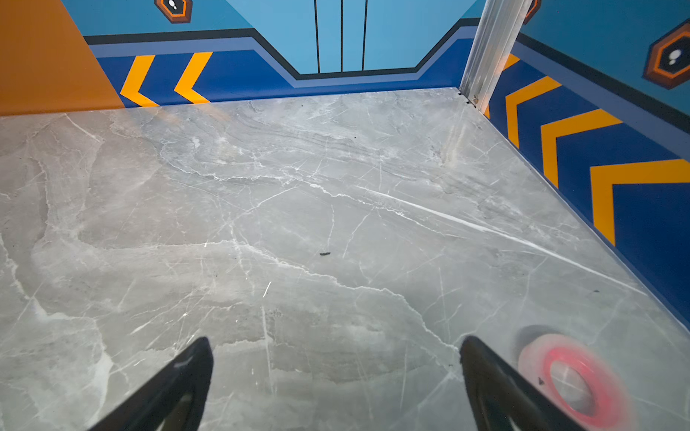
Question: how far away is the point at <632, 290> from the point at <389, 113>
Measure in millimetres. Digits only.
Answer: 284

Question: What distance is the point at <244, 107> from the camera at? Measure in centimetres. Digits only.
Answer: 35.9

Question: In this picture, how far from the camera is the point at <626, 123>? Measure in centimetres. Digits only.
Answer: 25.0

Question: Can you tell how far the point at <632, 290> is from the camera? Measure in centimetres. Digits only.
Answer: 19.2

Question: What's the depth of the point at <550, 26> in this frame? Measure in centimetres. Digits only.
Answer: 31.0

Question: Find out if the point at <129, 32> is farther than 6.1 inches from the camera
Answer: Yes

